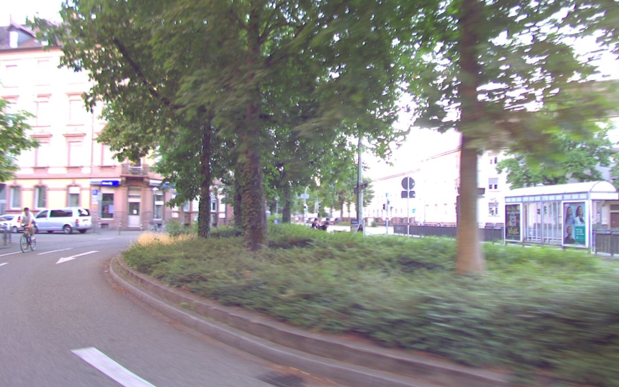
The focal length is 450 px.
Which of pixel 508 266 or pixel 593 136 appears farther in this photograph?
pixel 508 266

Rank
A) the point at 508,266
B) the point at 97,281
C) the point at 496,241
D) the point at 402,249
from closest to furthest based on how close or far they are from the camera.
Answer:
the point at 508,266, the point at 402,249, the point at 97,281, the point at 496,241

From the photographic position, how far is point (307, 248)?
1189 centimetres

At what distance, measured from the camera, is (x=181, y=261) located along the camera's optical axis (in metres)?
9.28

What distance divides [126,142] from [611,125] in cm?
1383

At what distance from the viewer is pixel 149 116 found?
12638 mm

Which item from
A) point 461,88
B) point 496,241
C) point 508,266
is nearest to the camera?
point 461,88

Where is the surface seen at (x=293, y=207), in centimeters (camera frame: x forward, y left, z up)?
(3077, 109, -90)

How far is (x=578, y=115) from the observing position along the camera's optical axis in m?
5.89

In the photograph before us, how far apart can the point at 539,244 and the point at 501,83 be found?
13.7 ft

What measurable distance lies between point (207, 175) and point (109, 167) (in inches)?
987

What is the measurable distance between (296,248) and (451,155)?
51938mm

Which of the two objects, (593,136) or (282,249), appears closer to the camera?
(593,136)

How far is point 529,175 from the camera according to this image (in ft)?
165

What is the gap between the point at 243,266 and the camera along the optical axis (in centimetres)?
806

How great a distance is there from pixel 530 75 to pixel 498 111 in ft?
1.94

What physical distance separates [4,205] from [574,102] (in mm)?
46174

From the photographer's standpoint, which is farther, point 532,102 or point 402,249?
point 402,249

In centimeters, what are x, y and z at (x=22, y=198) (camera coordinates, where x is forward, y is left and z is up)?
(3949, 2575, -43)

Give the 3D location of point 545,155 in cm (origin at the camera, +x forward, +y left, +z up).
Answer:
(618, -318, 50)

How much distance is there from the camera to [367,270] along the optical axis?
815cm

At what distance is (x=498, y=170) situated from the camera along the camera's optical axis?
51.6 m

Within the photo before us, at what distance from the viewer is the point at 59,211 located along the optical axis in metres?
33.8
